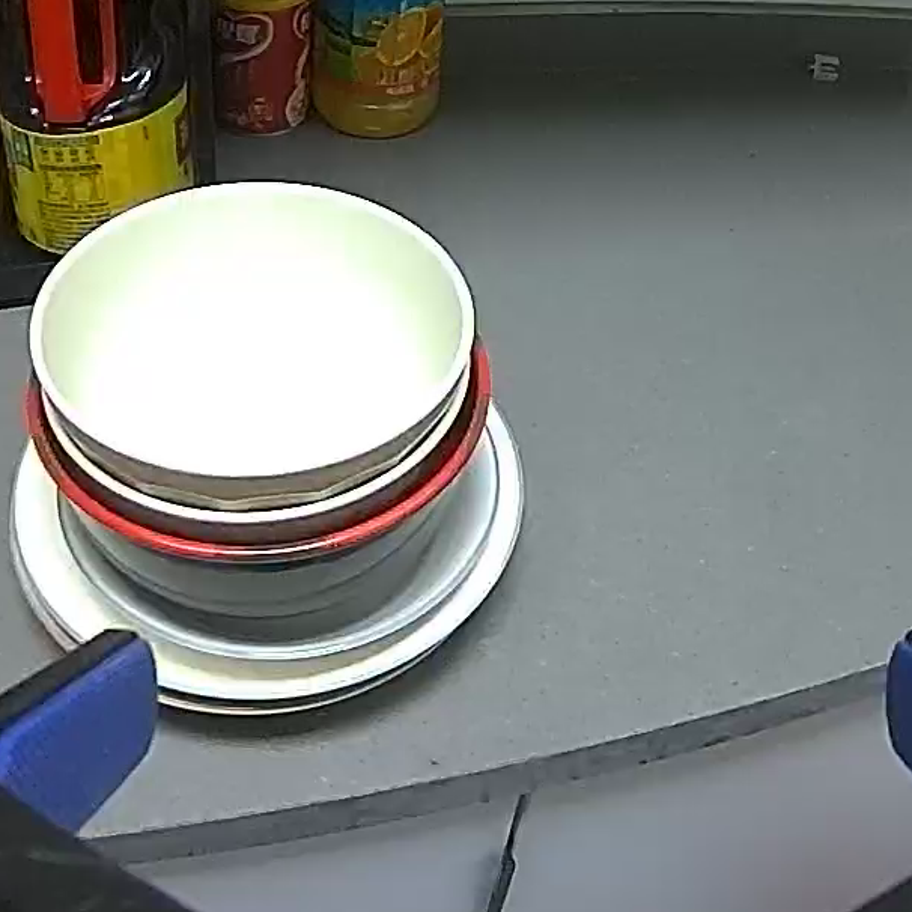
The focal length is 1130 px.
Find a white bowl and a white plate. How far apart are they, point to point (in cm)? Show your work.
White bowl: pixel (232, 342), depth ≈ 40.5 cm
White plate: pixel (72, 601), depth ≈ 36.9 cm
Offset in the image plane ≈ 10.5 cm
Depth offset = 40.5 − 36.9 = 3.6 cm
Total distance = √(offset in the image plane² + depth offset²) = √(10.5² + 3.6²) = 11.1 cm
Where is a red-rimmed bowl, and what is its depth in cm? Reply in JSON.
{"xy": [223, 580], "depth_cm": 34.3}
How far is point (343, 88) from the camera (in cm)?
64.7
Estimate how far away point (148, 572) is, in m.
0.348
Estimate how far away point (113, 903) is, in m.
0.065
